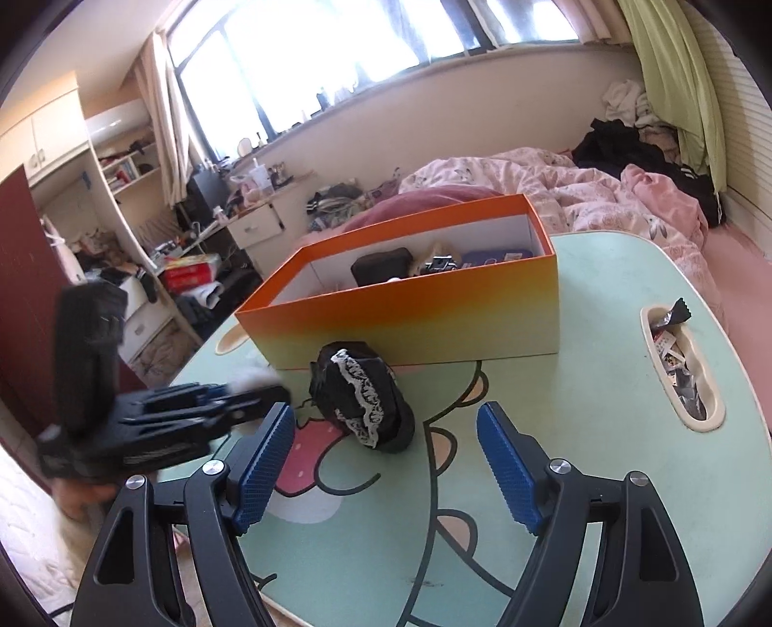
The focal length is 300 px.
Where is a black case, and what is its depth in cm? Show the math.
Pixel: (381, 270)
Opposite edges: (351, 273), (413, 260)
Span in pixels = √((413 − 351)² + (273 − 260)²) = 63 px
Physical span ≈ 6.3 cm
Distance from the camera = focal length × physical span / span in pixels = 300 × 6.3 / 63 = 30.0 cm
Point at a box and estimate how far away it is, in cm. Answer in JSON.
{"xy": [410, 314], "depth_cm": 17.5}
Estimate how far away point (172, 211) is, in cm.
168.9
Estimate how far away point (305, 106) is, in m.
1.26
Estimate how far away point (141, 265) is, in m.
1.33
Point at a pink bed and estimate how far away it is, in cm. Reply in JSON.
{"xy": [579, 193], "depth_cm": 48.0}
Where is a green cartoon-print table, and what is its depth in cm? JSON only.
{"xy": [555, 386], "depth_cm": 14.8}
